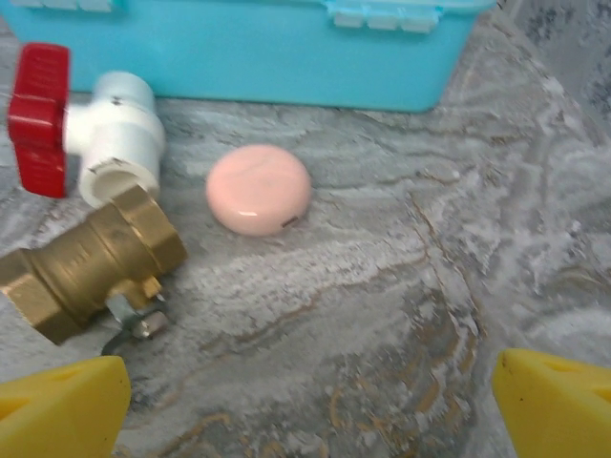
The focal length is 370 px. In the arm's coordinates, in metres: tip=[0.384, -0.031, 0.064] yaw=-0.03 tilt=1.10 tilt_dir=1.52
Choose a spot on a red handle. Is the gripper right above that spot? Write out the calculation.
Red handle: pixel (39, 122)
Going straight down, the gripper lands at: (305, 413)
Offset right in the image ≈ -0.113 m
Offset up in the image ≈ 0.105 m
Image right, in the arm's axes = (cos(yaw), sin(yaw)) = (cos(-0.03), sin(-0.03)) = (1.000, -0.030)
Image up, in the arm's axes = (-sin(yaw), cos(yaw)) = (0.030, 1.000)
Move = offset right × image right + offset up × image up = -0.113 × (1.000, -0.030) + 0.105 × (0.030, 1.000) = (-0.110, 0.108) m
New position = tip + move = (0.384, -0.031) + (-0.110, 0.108) = (0.274, 0.077) m
Length of the move = √((-0.110)² + 0.108²) = 0.154 m
Lined up (within 0.02 m)? 0.154 ≥ 0.02, so no
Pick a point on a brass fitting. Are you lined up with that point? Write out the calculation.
Brass fitting: pixel (87, 262)
Going straight down, the gripper lands at: (305, 413)
Offset right in the image ≈ -0.077 m
Offset up in the image ≈ 0.043 m
Image right, in the arm's axes = (cos(yaw), sin(yaw)) = (cos(-0.03), sin(-0.03)) = (1.000, -0.030)
Image up, in the arm's axes = (-sin(yaw), cos(yaw)) = (0.030, 1.000)
Move = offset right × image right + offset up × image up = -0.077 × (1.000, -0.030) + 0.043 × (0.030, 1.000) = (-0.076, 0.045) m
New position = tip + move = (0.384, -0.031) + (-0.076, 0.045) = (0.308, 0.014) m
Length of the move = √((-0.076)² + 0.045²) = 0.088 m
Lined up (within 0.02 m)? 0.088 ≥ 0.02, so no
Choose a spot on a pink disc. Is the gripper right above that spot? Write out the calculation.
Pink disc: pixel (259, 189)
Going straight down, the gripper lands at: (305, 413)
Offset right in the image ≈ -0.021 m
Offset up in the image ≈ 0.087 m
Image right, in the arm's axes = (cos(yaw), sin(yaw)) = (cos(-0.03), sin(-0.03)) = (1.000, -0.030)
Image up, in the arm's axes = (-sin(yaw), cos(yaw)) = (0.030, 1.000)
Move = offset right × image right + offset up × image up = -0.021 × (1.000, -0.030) + 0.087 × (0.030, 1.000) = (-0.018, 0.088) m
New position = tip + move = (0.384, -0.031) + (-0.018, 0.088) = (0.366, 0.057) m
Length of the move = √((-0.018)² + 0.088²) = 0.090 m
Lined up (within 0.02 m)? 0.090 ≥ 0.02, so no
